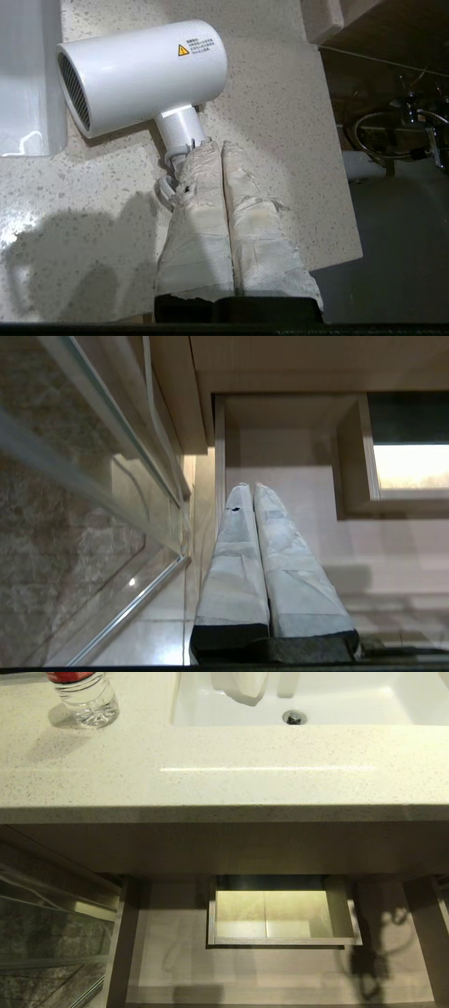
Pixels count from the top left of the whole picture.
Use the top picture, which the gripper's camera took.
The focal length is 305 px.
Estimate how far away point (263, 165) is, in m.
0.32
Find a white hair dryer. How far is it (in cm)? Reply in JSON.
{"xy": [139, 70], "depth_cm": 20.7}
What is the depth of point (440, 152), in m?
0.65
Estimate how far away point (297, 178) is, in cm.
34.1
